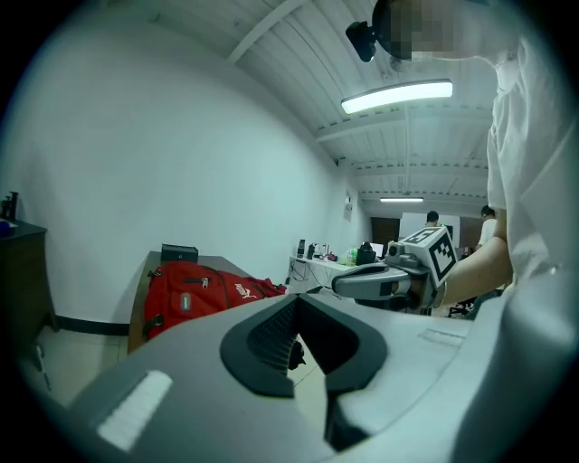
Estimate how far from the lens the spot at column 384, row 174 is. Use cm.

264.5

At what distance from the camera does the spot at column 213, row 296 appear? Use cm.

32.1

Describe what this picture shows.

A wide-angle view from a gripper shows its dark jaws in front, a red bag on a table beside a white wall, and a person in white on the right holding another device with black-and-white markers.

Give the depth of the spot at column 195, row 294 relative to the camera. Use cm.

29.8

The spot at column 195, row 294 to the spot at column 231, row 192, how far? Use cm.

105.4

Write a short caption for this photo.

A gripper's view of a white-walled room with a red bag and a person in white.

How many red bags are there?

One red bag

